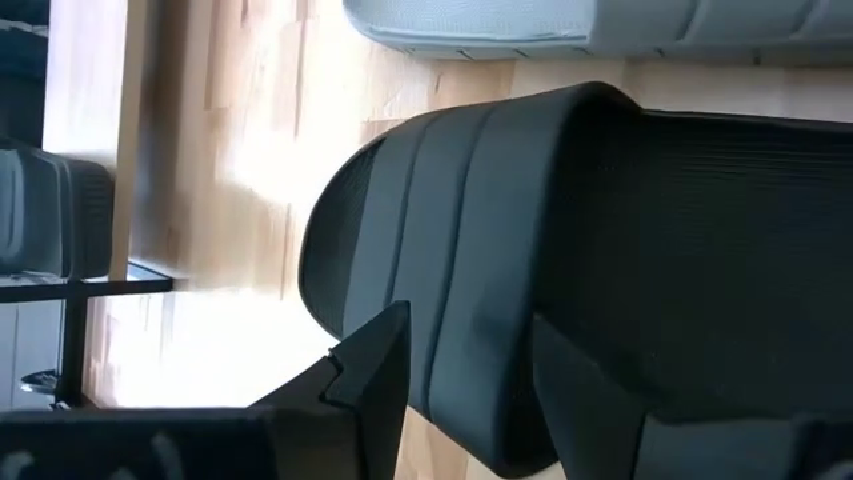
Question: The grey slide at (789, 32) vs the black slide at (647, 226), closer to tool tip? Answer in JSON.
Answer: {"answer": "black slide"}

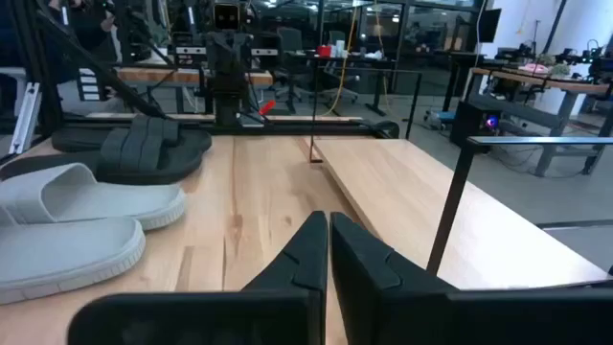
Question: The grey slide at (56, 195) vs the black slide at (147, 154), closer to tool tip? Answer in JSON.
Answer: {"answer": "grey slide"}

